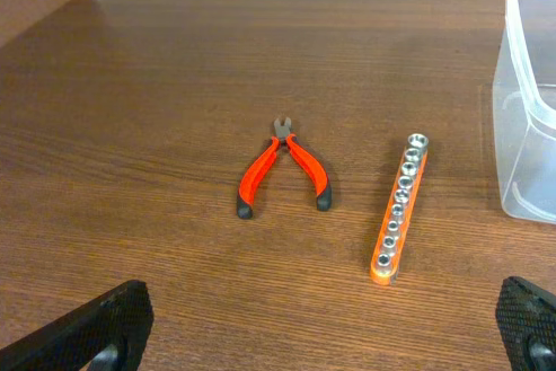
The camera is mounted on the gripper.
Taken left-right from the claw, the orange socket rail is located four centimetres right.
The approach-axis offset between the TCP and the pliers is twenty-three centimetres.
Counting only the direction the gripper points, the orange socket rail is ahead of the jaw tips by eleven centimetres.
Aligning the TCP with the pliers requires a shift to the left.
